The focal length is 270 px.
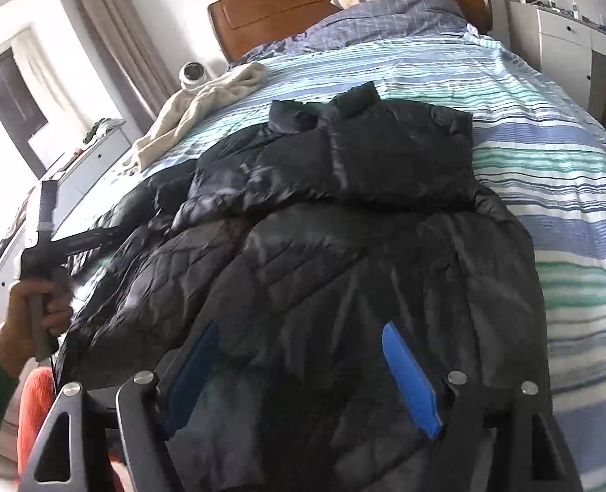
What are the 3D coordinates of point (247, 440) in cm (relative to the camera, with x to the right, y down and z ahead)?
(-3.0, 10.9, 12.2)

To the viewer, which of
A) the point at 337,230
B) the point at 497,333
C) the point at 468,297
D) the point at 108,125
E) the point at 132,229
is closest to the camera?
the point at 497,333

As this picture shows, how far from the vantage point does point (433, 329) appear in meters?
0.149

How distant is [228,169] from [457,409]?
0.329 meters

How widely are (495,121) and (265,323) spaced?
17.15 inches

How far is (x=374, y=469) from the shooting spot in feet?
0.335

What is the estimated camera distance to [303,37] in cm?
126.6

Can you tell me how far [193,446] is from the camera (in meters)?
0.121

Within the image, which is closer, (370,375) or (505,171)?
(370,375)

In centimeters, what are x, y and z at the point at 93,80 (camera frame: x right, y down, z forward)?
(-165.5, -132.1, 137.5)

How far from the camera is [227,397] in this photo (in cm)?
14.2

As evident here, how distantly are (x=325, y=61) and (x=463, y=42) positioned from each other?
58.3 cm

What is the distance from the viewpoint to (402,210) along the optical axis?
0.777 feet

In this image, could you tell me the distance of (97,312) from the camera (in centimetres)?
26.5

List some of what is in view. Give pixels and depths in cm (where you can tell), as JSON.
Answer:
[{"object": "black puffer jacket", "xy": [349, 230], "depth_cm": 22.4}, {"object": "bed", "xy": [571, 154]}, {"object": "towel", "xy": [198, 110], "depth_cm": 71.6}]

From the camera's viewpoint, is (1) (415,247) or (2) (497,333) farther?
(1) (415,247)

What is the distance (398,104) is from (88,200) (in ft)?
3.015

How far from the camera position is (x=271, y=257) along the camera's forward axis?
0.224 m
